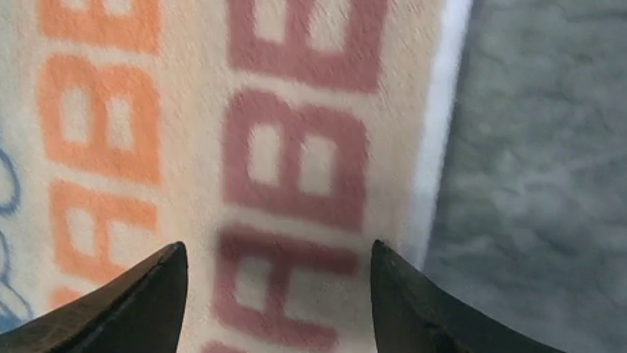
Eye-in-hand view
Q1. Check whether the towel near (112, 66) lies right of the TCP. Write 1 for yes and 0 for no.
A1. 0

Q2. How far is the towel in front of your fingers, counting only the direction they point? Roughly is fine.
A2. Roughly 0.04 m

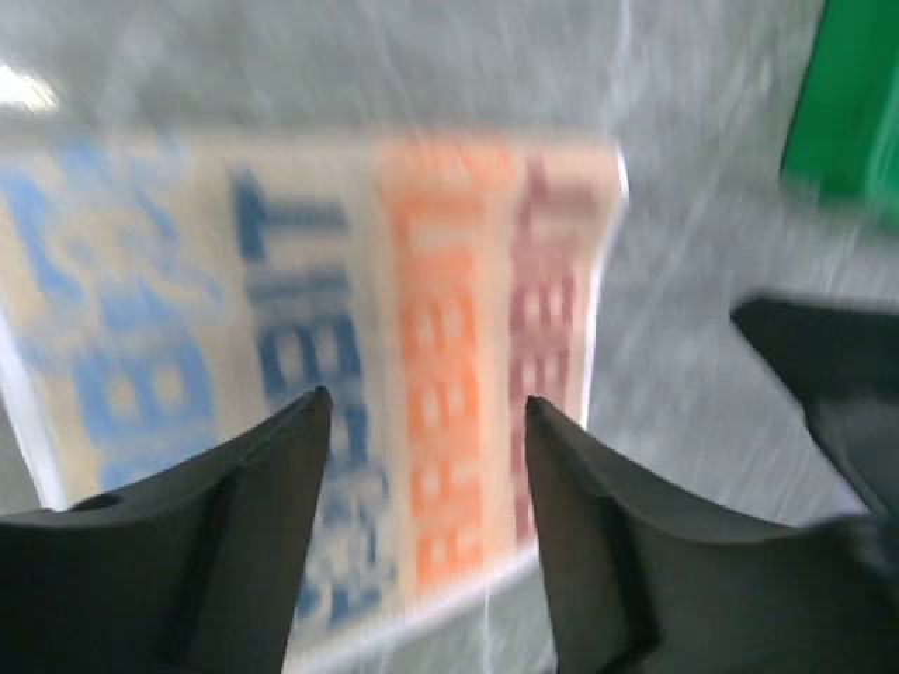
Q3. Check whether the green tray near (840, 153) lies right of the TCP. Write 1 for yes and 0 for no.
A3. 1

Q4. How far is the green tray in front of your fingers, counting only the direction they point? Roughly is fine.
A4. Roughly 0.24 m

